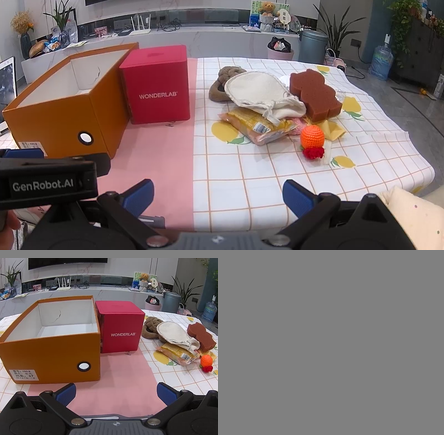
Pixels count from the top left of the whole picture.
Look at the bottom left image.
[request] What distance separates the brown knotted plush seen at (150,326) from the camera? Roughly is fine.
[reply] The z-distance from the camera to the brown knotted plush seen at (150,326) is 18 in.
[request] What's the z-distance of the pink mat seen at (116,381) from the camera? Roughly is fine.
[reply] From the lens, the pink mat seen at (116,381) is about 11 in away.
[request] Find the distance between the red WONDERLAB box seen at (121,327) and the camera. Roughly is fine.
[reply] From the viewpoint of this photo, the red WONDERLAB box seen at (121,327) is 13 in away.
